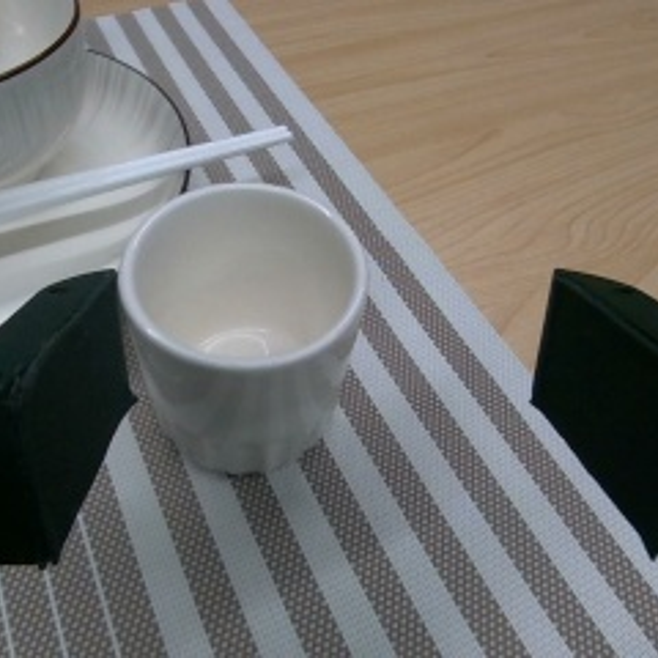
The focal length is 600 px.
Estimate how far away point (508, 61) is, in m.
0.355
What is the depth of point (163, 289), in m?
0.182
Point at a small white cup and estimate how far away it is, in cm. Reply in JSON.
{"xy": [242, 272], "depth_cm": 19.8}
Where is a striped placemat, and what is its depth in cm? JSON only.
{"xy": [440, 541], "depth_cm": 18.3}
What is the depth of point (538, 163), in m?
0.299
